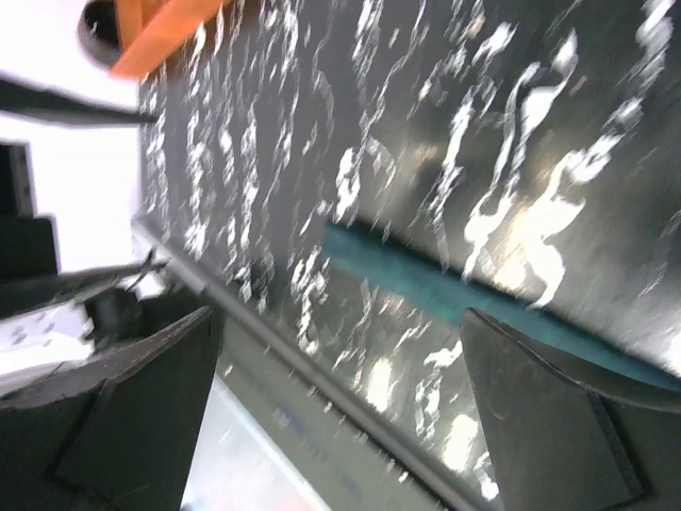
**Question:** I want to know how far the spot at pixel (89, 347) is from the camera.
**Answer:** 49.5 cm.

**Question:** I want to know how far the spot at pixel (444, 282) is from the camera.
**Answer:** 27.7 cm.

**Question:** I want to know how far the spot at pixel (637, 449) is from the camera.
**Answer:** 6.0 cm.

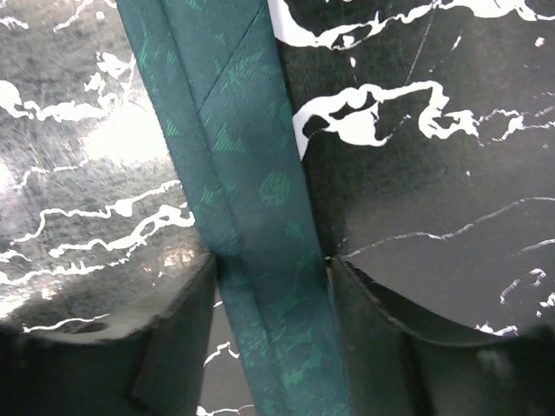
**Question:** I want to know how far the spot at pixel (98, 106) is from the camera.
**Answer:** 12.9 cm.

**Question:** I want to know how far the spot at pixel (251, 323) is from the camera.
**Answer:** 15.1 cm.

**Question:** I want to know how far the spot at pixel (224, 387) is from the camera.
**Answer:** 17.8 cm.

